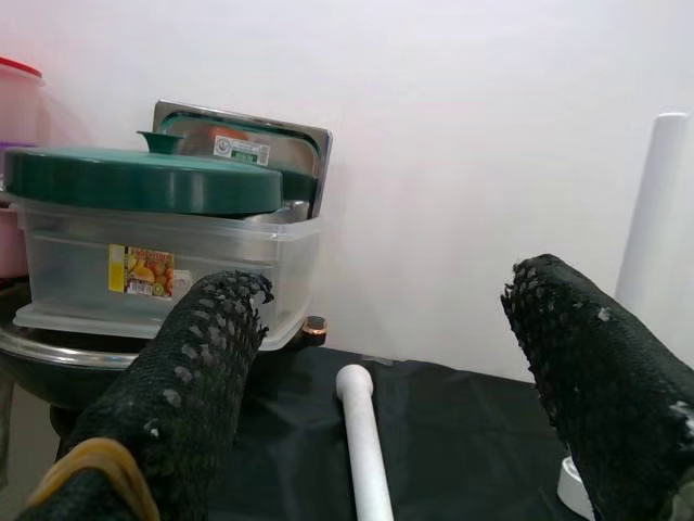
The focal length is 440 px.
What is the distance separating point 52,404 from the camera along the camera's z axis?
0.474 m

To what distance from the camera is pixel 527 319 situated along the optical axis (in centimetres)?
8.9

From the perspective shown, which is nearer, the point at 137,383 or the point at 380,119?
the point at 137,383

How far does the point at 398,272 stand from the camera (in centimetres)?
75.2

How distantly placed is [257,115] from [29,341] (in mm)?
456

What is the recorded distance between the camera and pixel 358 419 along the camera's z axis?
1.609 ft

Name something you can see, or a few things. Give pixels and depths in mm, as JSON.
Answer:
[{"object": "leg", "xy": [365, 456], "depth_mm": 429}]

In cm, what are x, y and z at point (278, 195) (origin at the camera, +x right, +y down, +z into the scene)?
(-9.3, -7.5, 56.4)

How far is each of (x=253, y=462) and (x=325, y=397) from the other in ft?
0.572

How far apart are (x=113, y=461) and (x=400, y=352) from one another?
736 millimetres

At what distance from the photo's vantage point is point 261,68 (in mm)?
706

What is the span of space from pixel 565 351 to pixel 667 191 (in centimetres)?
43.0

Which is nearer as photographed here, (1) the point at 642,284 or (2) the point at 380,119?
(1) the point at 642,284

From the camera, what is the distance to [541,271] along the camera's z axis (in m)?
0.088

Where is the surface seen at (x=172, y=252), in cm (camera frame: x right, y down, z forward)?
(-20.0, -0.2, 49.3)

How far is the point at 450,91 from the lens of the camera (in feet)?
2.298

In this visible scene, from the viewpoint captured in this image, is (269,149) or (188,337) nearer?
(188,337)

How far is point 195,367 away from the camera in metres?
0.066
